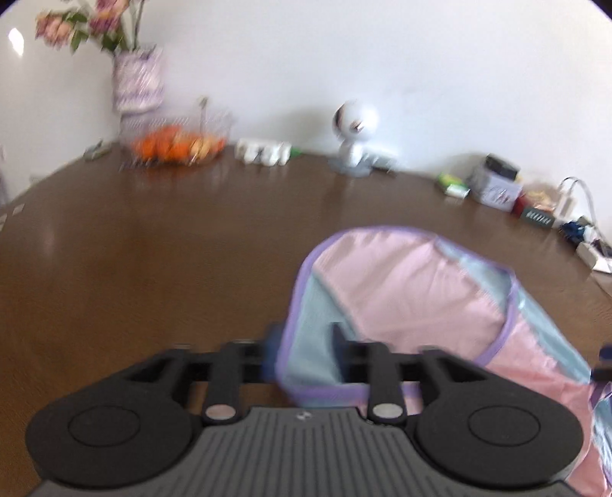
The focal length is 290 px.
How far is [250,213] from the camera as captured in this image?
14.25 inches

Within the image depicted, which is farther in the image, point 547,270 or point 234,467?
point 547,270

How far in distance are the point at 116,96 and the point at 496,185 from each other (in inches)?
33.15

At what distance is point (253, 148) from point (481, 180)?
1.515 feet

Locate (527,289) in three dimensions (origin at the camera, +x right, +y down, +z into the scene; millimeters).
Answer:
(294, 43, 295)

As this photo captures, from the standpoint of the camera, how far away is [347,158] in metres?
0.503

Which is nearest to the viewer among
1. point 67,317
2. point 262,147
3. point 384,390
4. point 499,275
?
point 384,390

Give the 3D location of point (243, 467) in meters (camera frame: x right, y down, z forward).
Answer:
(-0.012, 0.039, 0.042)

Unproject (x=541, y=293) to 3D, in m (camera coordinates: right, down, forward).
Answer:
(0.320, 0.050, 0.290)

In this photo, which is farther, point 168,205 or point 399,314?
point 168,205

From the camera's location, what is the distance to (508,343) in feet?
0.721

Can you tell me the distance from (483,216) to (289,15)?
551 millimetres

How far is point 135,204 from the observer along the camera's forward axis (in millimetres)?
356

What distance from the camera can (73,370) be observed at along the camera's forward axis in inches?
6.21

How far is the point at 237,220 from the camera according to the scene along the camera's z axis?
1.127ft

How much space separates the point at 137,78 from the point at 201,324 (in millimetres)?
574

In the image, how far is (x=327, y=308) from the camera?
9.59 inches

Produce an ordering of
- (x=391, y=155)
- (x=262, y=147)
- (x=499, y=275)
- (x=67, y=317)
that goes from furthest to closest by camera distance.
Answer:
(x=391, y=155) > (x=262, y=147) > (x=499, y=275) > (x=67, y=317)

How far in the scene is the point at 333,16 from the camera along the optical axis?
0.413 meters

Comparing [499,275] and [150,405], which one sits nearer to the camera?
[150,405]

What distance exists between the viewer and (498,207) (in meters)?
0.498

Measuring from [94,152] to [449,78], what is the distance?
0.819 metres

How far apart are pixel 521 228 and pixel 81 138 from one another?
4.027 feet
